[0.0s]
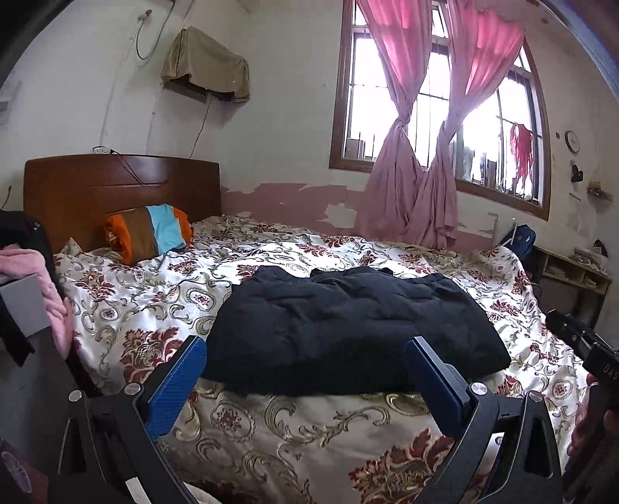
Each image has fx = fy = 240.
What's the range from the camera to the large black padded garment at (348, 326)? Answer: I'd say 345 mm.
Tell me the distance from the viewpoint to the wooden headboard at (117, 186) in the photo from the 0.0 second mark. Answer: Somewhere near 868 mm.
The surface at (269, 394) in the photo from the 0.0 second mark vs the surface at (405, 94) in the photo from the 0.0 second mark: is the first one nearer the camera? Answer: Yep
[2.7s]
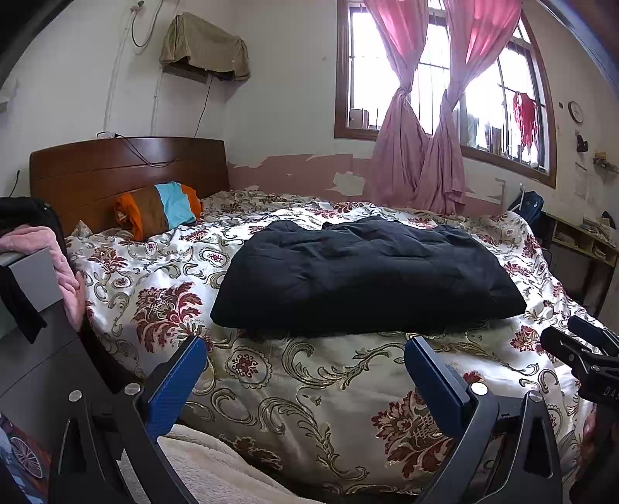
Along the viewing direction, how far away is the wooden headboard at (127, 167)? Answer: Depth: 898 mm.
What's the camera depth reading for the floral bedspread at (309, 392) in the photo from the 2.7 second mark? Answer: Its depth is about 288 mm.
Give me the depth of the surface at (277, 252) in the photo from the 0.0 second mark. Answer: It's roughly 916 mm from the lens.
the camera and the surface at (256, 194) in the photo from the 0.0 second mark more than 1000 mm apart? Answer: Yep
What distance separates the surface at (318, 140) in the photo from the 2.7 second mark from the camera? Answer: Roughly 1503 mm.
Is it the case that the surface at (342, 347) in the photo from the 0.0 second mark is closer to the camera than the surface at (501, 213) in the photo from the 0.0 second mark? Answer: Yep
